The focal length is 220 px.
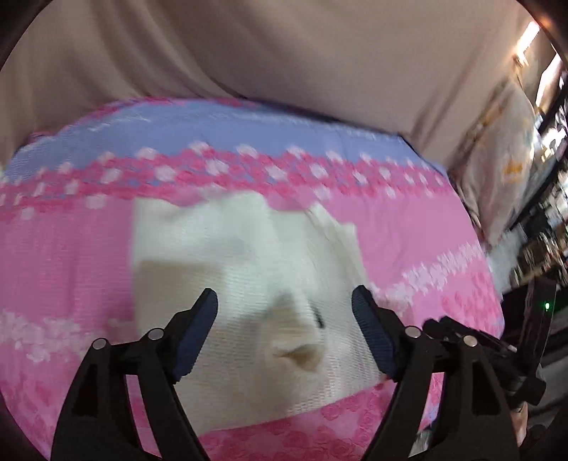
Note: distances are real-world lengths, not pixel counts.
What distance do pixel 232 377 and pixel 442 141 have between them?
0.796 m

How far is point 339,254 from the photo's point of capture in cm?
29.0

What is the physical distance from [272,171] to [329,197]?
0.114 metres

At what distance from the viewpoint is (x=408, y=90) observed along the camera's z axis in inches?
15.85

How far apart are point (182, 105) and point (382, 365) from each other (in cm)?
59.2

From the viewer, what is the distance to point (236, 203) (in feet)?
0.805

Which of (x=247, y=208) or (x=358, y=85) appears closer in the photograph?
(x=247, y=208)

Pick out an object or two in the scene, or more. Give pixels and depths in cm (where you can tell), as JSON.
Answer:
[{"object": "pink rose-print bedspread", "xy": [419, 241], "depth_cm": 40.3}, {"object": "cream knit sweater", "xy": [248, 269], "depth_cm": 21.6}, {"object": "pale pillow", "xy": [503, 149]}, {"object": "beige curtain", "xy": [284, 53], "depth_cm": 31.7}]

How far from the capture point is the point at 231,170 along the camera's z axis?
36.1 cm

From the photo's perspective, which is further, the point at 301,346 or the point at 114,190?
the point at 114,190

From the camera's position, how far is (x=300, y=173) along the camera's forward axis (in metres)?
0.401

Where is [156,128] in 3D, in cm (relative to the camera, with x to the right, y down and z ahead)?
(-26.7, -21.8, 36.7)

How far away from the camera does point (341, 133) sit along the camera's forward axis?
51.5cm

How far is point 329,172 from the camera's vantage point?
1.396ft

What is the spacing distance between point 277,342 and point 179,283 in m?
0.108

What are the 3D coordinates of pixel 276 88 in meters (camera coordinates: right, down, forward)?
(-0.016, -0.326, 0.418)

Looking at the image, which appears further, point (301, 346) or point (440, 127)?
point (440, 127)

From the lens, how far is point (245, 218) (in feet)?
0.784
